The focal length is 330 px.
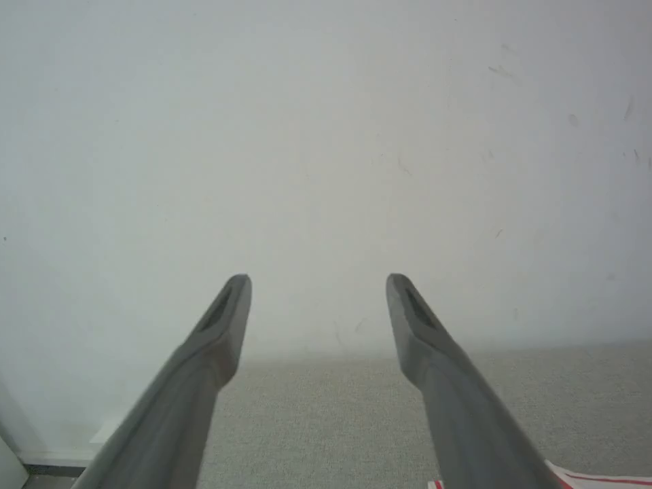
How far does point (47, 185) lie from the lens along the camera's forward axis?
0.502 m

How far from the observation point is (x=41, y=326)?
620mm

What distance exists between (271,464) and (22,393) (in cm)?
73.8

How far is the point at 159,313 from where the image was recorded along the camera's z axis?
1.871 ft

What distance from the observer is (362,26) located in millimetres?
371

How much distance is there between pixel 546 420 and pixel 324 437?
20.0 centimetres

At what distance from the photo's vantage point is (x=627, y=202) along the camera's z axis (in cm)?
40.7

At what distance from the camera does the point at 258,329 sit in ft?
1.830

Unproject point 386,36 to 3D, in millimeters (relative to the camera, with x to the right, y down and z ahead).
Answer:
(69, -237, 371)

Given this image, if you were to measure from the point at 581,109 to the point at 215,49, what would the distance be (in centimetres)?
44.1

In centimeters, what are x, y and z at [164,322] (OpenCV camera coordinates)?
(-27.6, 13.5, 57.7)

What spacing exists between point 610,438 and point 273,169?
0.439 meters

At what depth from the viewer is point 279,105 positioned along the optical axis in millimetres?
416

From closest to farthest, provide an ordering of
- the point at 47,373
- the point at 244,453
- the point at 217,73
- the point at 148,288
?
the point at 244,453
the point at 217,73
the point at 148,288
the point at 47,373

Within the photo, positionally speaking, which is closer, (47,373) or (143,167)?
(143,167)

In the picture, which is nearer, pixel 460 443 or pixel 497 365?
pixel 460 443

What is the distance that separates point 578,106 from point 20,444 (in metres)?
1.289

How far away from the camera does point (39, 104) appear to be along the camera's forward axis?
45.4cm

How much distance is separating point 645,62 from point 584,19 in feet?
0.289

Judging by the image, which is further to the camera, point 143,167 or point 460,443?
point 143,167

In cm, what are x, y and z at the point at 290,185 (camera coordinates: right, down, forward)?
(-4.9, -7.9, 45.5)

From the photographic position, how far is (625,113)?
1.213ft

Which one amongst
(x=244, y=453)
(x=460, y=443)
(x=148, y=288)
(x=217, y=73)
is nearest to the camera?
(x=460, y=443)
